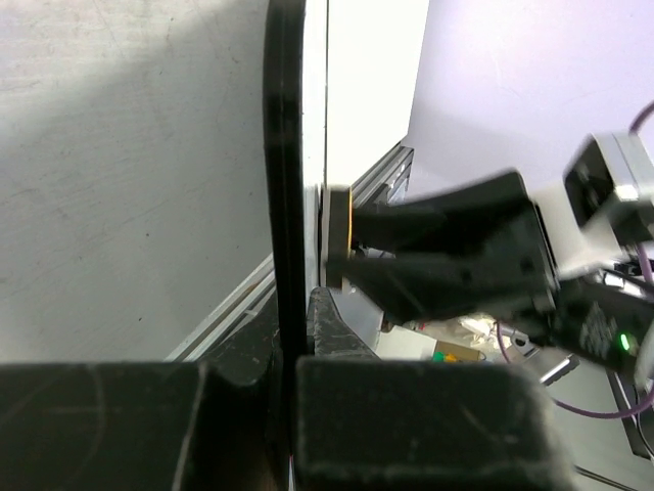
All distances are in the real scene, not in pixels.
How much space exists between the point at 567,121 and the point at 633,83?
9.7 cm

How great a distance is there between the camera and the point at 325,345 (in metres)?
0.090

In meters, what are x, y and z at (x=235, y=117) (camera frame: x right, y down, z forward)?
(-0.050, -0.079, 0.239)

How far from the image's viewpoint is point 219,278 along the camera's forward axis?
26.9cm

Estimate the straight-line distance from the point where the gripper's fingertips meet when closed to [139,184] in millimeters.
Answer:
97

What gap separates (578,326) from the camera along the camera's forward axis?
0.881ft

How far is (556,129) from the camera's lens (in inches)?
27.36

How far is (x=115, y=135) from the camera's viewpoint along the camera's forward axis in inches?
6.52

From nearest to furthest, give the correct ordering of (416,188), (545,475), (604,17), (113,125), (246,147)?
1. (545,475)
2. (113,125)
3. (246,147)
4. (604,17)
5. (416,188)

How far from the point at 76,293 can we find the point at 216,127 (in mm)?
113

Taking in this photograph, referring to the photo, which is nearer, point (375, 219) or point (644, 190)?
point (644, 190)

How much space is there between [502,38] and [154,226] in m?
0.693

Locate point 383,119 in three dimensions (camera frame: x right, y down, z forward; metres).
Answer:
(0.090, -0.182, 0.562)

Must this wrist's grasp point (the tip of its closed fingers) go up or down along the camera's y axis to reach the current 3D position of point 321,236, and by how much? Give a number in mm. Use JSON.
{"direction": "up", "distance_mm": 24}

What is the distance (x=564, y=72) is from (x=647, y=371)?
588 millimetres

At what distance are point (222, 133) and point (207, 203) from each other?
4.1 centimetres

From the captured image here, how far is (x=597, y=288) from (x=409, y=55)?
1.523ft

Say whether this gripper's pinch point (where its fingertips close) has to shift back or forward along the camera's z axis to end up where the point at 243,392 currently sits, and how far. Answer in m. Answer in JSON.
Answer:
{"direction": "back", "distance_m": 0.099}

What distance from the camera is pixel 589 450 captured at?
2.578 meters

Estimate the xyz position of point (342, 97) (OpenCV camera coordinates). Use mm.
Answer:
(23, -149, 394)

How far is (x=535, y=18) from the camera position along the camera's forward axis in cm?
63.5

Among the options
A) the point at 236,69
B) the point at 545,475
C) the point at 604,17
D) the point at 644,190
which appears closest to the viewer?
the point at 545,475

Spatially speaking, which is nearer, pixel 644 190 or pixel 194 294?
pixel 644 190

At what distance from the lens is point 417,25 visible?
601 mm

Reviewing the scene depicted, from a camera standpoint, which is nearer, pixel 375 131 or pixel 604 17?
pixel 375 131

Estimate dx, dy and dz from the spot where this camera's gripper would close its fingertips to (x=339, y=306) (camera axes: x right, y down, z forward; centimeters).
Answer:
(3.6, 6.8, 44.9)

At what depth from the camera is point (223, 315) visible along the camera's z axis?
28.5 centimetres
